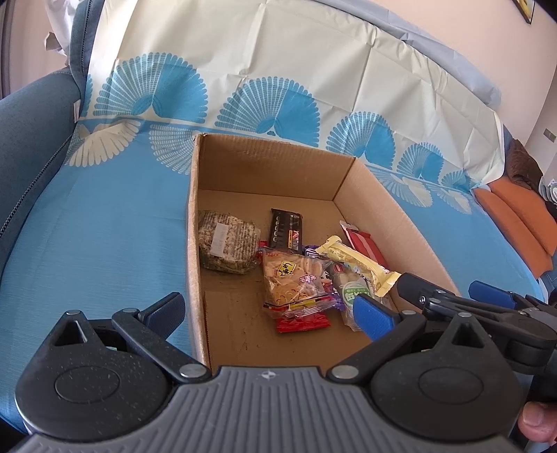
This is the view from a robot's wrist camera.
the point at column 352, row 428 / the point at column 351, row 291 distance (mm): 273
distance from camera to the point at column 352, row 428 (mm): 41
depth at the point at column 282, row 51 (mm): 515
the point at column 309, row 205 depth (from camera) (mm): 463
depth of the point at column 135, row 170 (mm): 439
